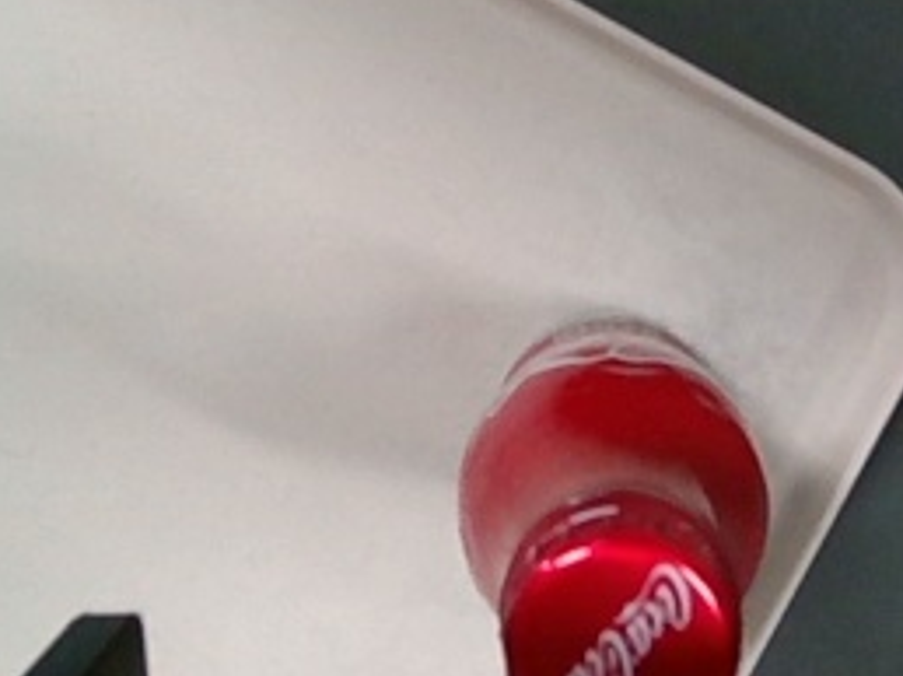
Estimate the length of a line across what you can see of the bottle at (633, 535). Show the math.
Physical span: about 5.3 cm
Edges: (480, 588), (765, 490)
Span in pixels = sqrt((765 - 480)^2 + (588 - 490)^2) = 301 px
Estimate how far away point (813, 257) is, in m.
0.334
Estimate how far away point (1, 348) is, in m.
0.323
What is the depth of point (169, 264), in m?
0.326
